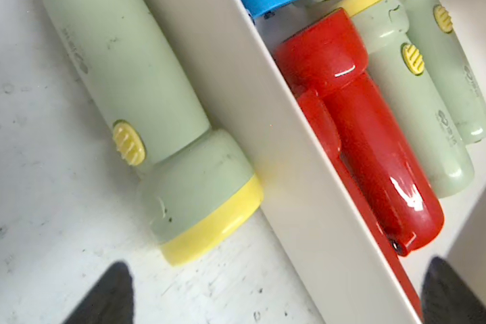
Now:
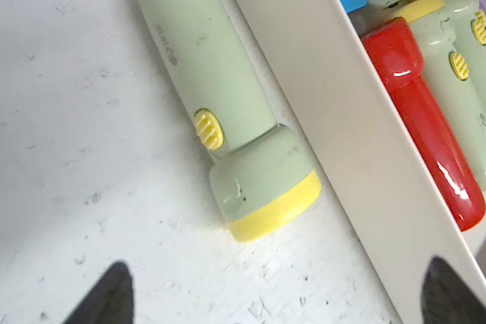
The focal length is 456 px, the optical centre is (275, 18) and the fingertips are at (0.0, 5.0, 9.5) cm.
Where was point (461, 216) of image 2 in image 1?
[415, 226]
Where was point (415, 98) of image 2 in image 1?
[361, 97]
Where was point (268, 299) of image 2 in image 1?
[216, 319]
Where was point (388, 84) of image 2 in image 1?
[323, 87]
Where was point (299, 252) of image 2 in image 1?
[252, 263]
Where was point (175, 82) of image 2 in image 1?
[91, 92]
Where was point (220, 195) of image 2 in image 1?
[148, 214]
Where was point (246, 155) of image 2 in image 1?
[171, 169]
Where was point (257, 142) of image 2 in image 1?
[182, 153]
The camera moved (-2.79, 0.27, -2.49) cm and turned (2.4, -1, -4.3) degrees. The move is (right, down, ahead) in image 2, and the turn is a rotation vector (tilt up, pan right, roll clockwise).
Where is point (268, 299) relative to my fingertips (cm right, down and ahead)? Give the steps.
In image 1: (216, 319)
Lens distortion: small
With the camera's turn undone = (216, 319) rotated by (-2.4, 1, 4.3) degrees = (199, 341)
Shift in x = 199 - 268 = -69 px
Pixels from centre = 199 - 275 = -76 px
Depth = (focal length · move right - pixels from centre · move ahead) / shift = (456 · (-2.79) - (-76) · (-2.49)) / (-69) = (-1272.24 - 189.24) / (-69) = -1461.48 / (-69) = 21.2 cm
Right of the camera ≈ -0.3 cm
Down from the camera ≈ 12.2 cm
From the fingertips = (right, down, depth) - fingertips = (-0.3, 12.2, 21.2) - (0.0, 5.0, 9.5) = (-0.3, 7.2, 11.7) cm
Between the fingers? no
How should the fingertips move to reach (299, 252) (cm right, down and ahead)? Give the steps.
In image 1: (252, 263)
Lens distortion: small
With the camera's turn undone = (252, 263) rotated by (-2.4, 1, 4.3) degrees = (240, 286)
Shift in x = 240 - 299 = -59 px
Pixels from centre = 240 - 275 = -35 px
Depth = (focal length · move right - pixels from centre · move ahead) / shift = (456 · (-2.79) - (-35) · (-2.49)) / (-59) = (-1272.24 - 87.15) / (-59) = -1359.39 / (-59) = 23.0 cm
Right of the camera ≈ 1.2 cm
Down from the camera ≈ 11.1 cm
From the fingertips = (right, down, depth) - fingertips = (1.2, 11.1, 23.0) - (0.0, 5.0, 9.5) = (1.2, 6.1, 13.5) cm
Between the fingers? no
